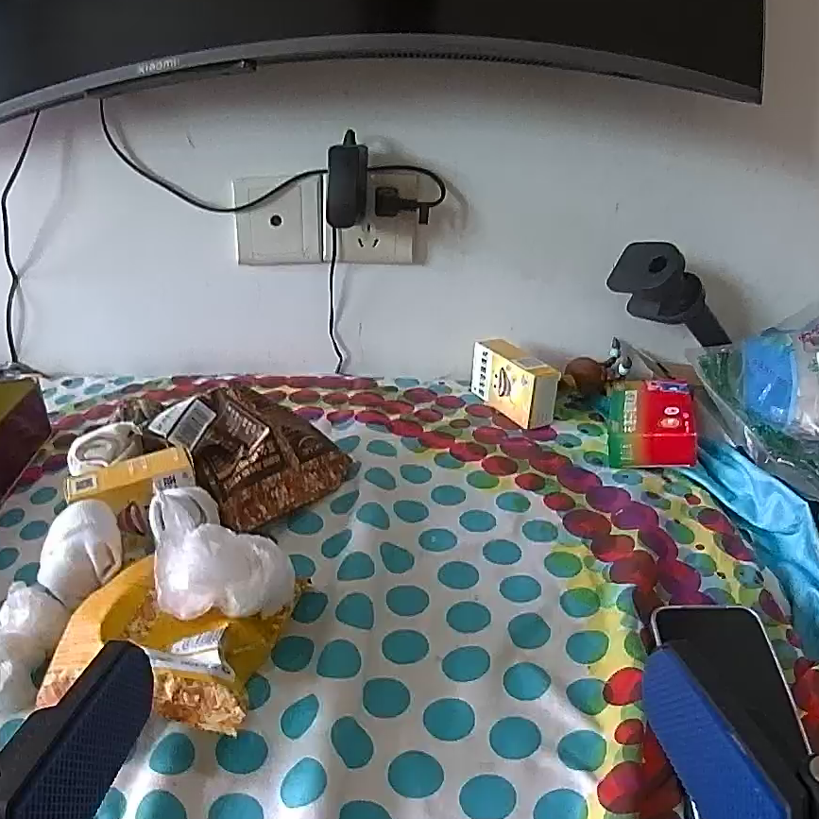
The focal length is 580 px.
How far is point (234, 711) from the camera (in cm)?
21.6
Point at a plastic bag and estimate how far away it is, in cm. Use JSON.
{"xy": [813, 382], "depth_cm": 40.3}
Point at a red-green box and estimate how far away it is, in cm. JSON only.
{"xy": [655, 421], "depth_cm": 43.4}
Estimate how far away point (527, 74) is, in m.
0.412
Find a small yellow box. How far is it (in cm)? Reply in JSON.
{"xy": [514, 382], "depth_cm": 49.2}
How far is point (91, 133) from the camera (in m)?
0.447
